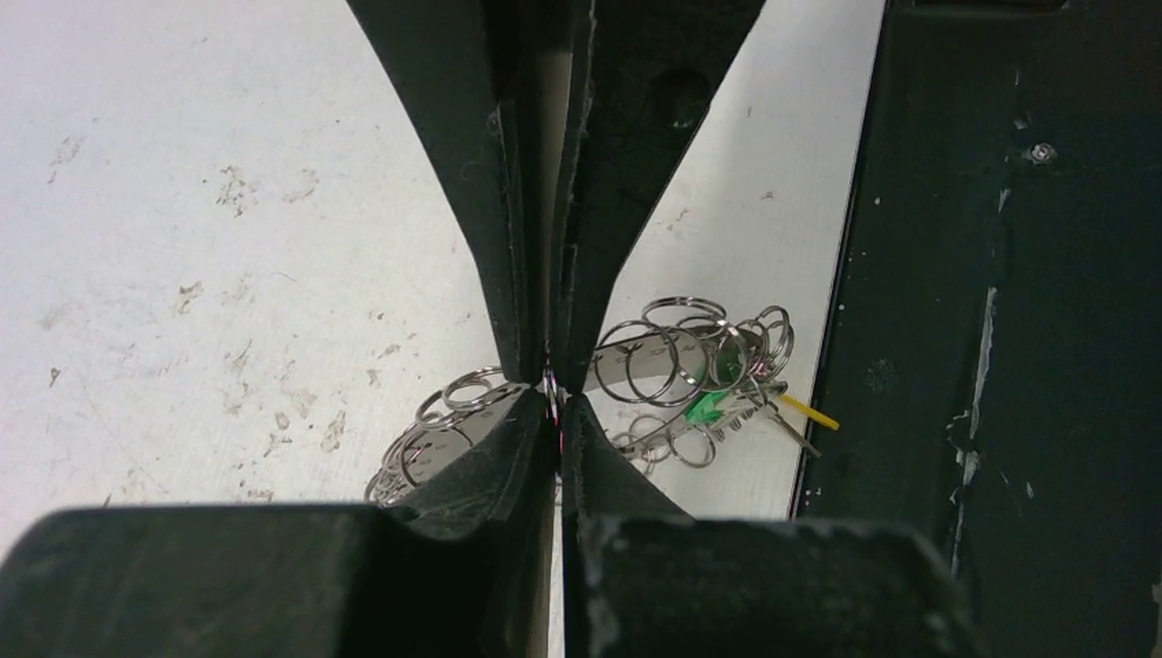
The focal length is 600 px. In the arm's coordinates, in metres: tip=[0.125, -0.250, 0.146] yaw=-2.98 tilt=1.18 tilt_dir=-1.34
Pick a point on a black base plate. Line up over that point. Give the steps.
Black base plate: pixel (1014, 343)
Where the gripper would land: (618, 455)
Error right in the picture ~ 0.177 m
Error up in the picture ~ 0.046 m
Picture right, in the arm's axes = (cos(yaw), sin(yaw)) = (cos(-2.98), sin(-2.98)) = (-0.987, -0.161)
Picture up, in the arm's axes = (-sin(yaw), cos(yaw)) = (0.161, -0.987)
Move = error right * picture right + error up * picture up = 0.177 * (-0.987, -0.161) + 0.046 * (0.161, -0.987) = (-0.167, -0.074) m
Goal = tip + move = (0.125, -0.250) + (-0.167, -0.074) = (-0.042, -0.324) m
Length of the move = sqrt((-0.167)**2 + (-0.074)**2) = 0.183 m
Lined up before the move (within 0.02 m)? 0.183 >= 0.02, so no
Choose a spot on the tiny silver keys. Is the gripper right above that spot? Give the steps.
Tiny silver keys: pixel (747, 411)
Where the gripper would land: (618, 455)
Error right in the picture ~ 0.060 m
Error up in the picture ~ 0.019 m
Picture right, in the arm's axes = (cos(yaw), sin(yaw)) = (cos(-2.98), sin(-2.98)) = (-0.987, -0.161)
Picture up, in the arm's axes = (-sin(yaw), cos(yaw)) = (0.161, -0.987)
Move = error right * picture right + error up * picture up = 0.060 * (-0.987, -0.161) + 0.019 * (0.161, -0.987) = (-0.056, -0.028) m
Goal = tip + move = (0.125, -0.250) + (-0.056, -0.028) = (0.069, -0.278) m
Length of the move = sqrt((-0.056)**2 + (-0.028)**2) = 0.063 m
Lined up (within 0.02 m)? 0.063 >= 0.02, so no
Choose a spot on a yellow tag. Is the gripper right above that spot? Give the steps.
Yellow tag: pixel (809, 411)
Where the gripper would land: (618, 455)
Error right in the picture ~ 0.087 m
Error up in the picture ~ 0.018 m
Picture right, in the arm's axes = (cos(yaw), sin(yaw)) = (cos(-2.98), sin(-2.98)) = (-0.987, -0.161)
Picture up, in the arm's axes = (-sin(yaw), cos(yaw)) = (0.161, -0.987)
Move = error right * picture right + error up * picture up = 0.087 * (-0.987, -0.161) + 0.018 * (0.161, -0.987) = (-0.083, -0.032) m
Goal = tip + move = (0.125, -0.250) + (-0.083, -0.032) = (0.042, -0.282) m
Length of the move = sqrt((-0.083)**2 + (-0.032)**2) = 0.089 m
Lined up (within 0.02 m)? 0.089 >= 0.02, so no
